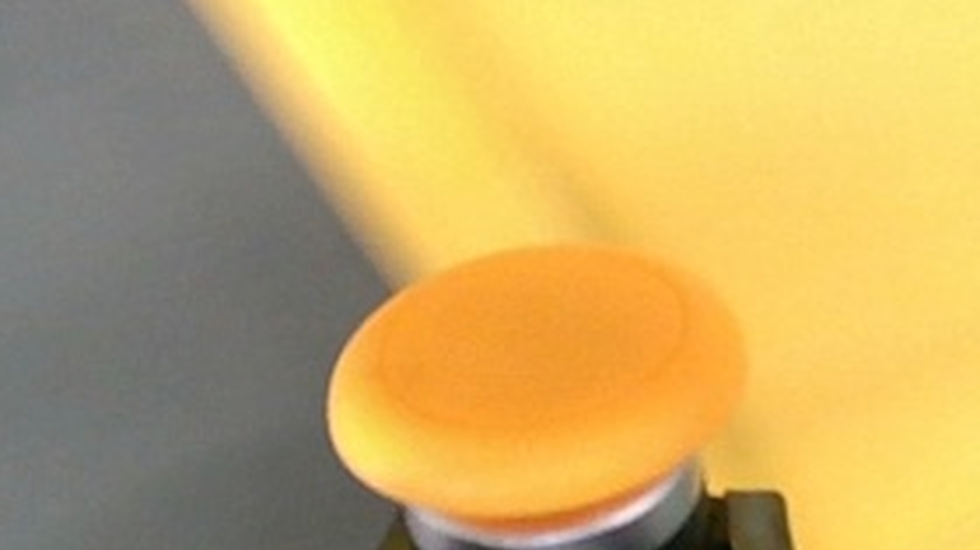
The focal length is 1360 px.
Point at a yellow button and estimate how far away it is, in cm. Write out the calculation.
Position in the image: (523, 387)
Edges: (332, 436), (736, 335)
Span in pixels = √((736 - 332)² + (436 - 335)²) = 416 px
Actual span ≈ 3.9 cm
Distance from the camera = focal length × actual span / span in pixels = 1360 × 3.9 / 416 = 12.8 cm
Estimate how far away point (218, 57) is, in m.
0.305
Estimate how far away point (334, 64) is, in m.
0.275
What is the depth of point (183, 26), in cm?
30.2
